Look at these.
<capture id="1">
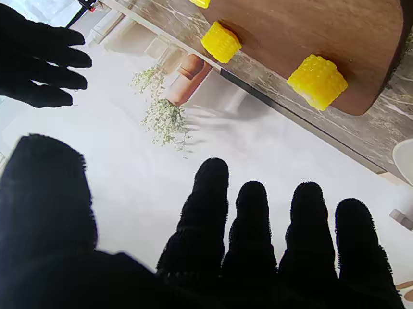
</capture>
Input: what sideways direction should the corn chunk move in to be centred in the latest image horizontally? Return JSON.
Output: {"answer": "left"}
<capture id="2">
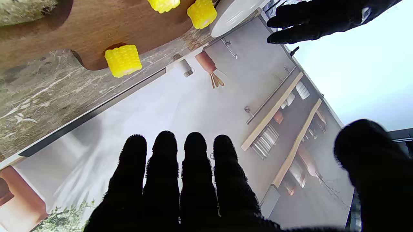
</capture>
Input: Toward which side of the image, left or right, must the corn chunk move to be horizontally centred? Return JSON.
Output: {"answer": "right"}
